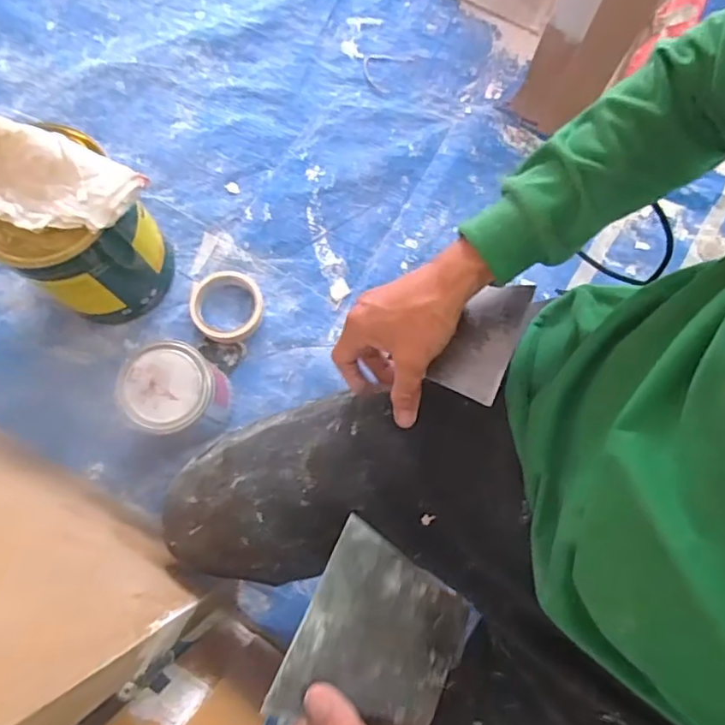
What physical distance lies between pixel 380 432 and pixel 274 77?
0.64m

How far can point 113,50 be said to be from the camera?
0.87 meters

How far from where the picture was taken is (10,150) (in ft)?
1.95

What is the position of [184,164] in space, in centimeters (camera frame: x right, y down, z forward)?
(-25.3, -28.1, 83.8)

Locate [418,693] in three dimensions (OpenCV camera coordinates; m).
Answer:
(0.033, 0.196, 0.331)

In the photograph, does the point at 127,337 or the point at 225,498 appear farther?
the point at 127,337

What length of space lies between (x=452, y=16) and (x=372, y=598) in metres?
0.87

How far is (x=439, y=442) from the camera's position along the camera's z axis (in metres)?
0.47

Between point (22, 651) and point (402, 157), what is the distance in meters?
0.73

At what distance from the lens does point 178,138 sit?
2.779 feet

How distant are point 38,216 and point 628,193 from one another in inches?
21.50

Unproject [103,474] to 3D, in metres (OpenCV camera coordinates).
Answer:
(-0.333, 0.145, 0.742)

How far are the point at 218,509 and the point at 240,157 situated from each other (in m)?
0.54

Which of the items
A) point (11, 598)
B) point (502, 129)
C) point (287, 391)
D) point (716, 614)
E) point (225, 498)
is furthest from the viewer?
point (502, 129)

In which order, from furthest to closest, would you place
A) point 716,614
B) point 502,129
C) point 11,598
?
point 502,129, point 11,598, point 716,614

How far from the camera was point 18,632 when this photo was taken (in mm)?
323

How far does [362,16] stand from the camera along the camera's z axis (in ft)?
2.92

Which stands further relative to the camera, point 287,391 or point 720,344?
point 287,391

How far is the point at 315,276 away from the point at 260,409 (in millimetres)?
198

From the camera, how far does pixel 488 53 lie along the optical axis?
2.872 ft

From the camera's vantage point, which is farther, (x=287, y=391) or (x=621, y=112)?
(x=287, y=391)

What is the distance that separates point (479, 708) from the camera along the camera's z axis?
0.48 m

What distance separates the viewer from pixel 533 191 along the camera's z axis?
389mm
